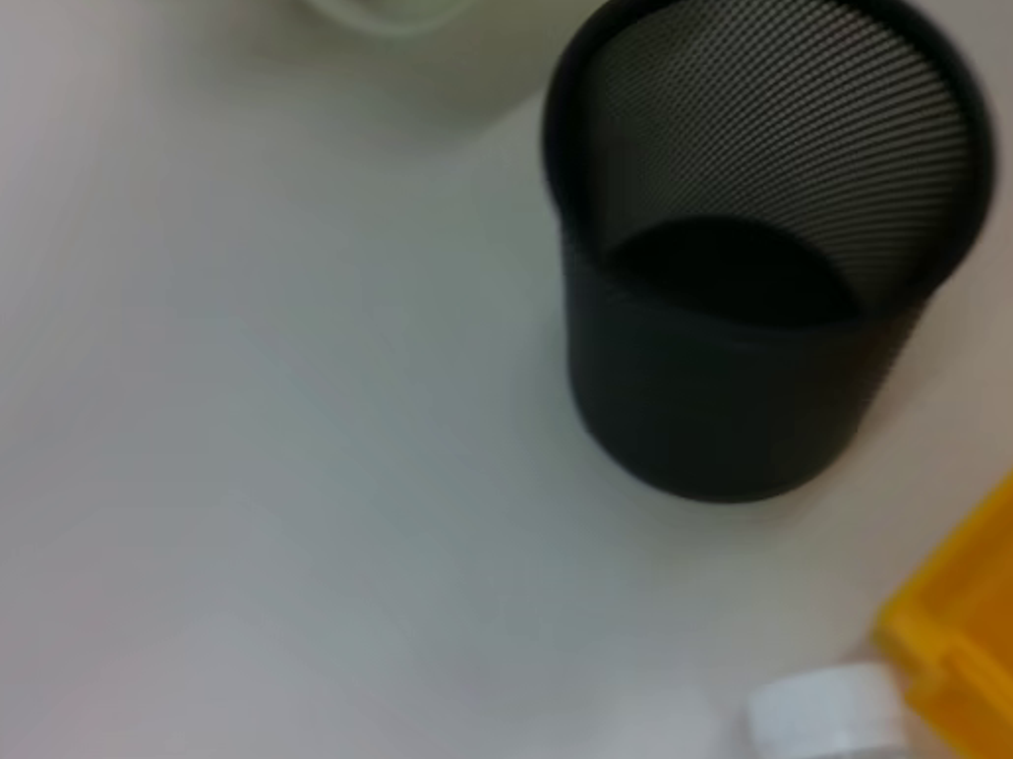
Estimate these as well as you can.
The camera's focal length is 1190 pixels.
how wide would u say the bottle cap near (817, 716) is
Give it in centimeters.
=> 1.6
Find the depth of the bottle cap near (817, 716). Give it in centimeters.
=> 23.6
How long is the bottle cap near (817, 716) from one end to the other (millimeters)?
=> 31
